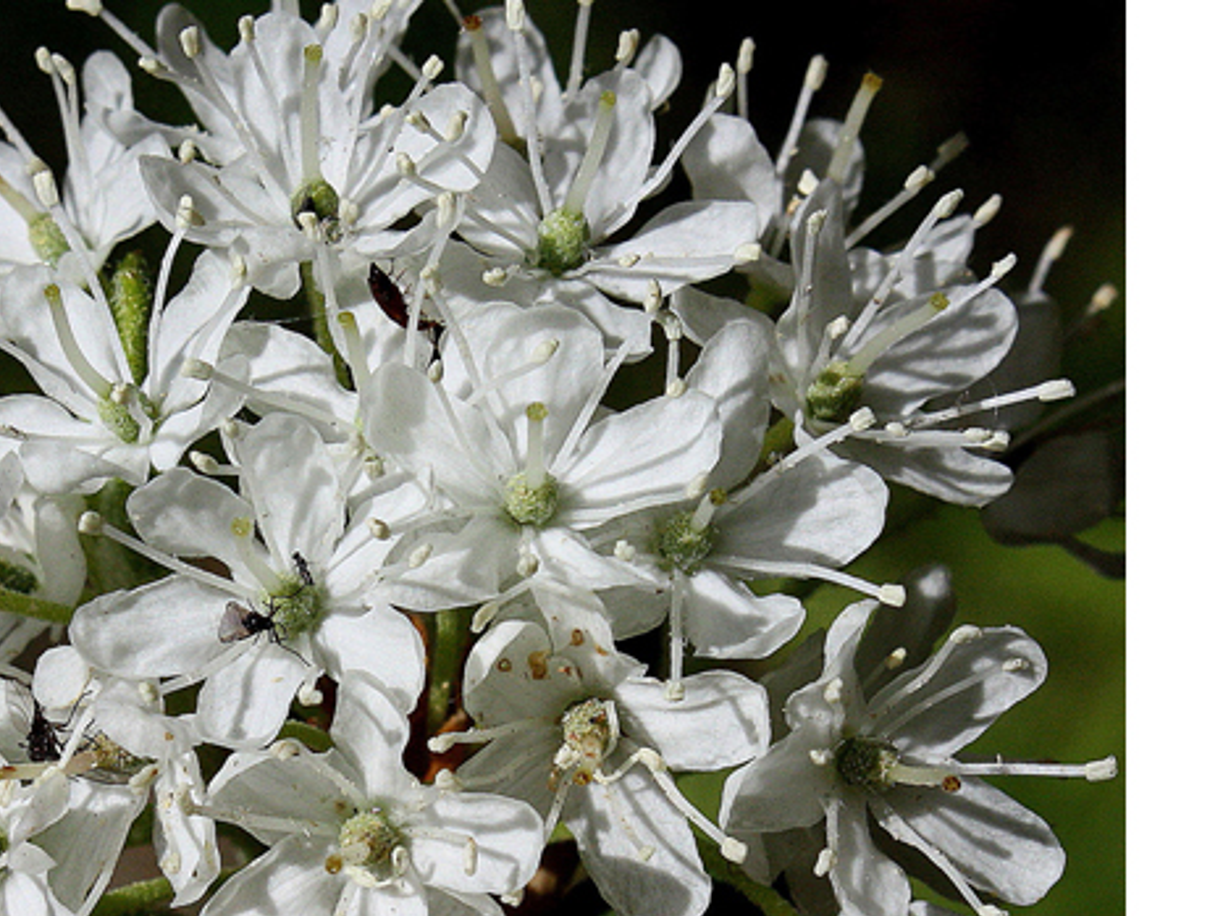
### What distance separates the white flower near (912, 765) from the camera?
0.089 meters.

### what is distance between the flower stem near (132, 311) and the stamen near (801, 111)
0.030 meters.

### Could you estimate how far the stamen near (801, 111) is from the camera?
0.102 meters.

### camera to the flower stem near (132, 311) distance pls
0.093 meters.

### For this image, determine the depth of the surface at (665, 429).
0.085 meters.

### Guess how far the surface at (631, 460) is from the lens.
0.086 meters.

